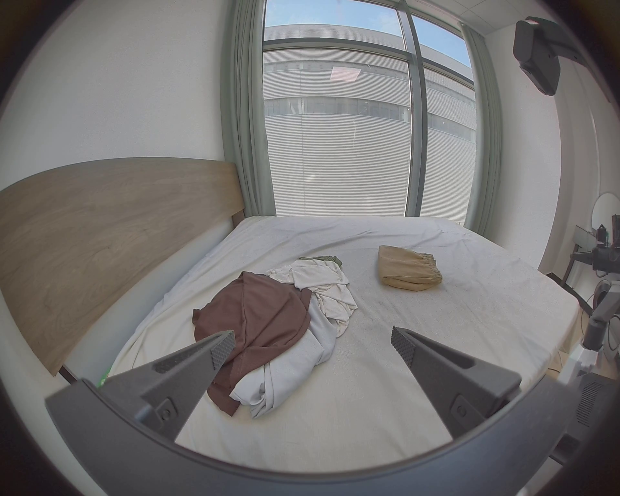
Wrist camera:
1. Where along the depth axis is the spot at (295, 194), counting from the camera? Answer in cm. Format: JSON
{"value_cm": 149}
2. I need to know which of the spot at (254, 277) and the spot at (318, 191) is farther from the camera. Format: JSON
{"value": "spot at (318, 191)"}
3. What is the depth value of the spot at (280, 127)? Answer in cm. Format: JSON
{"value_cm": 125}
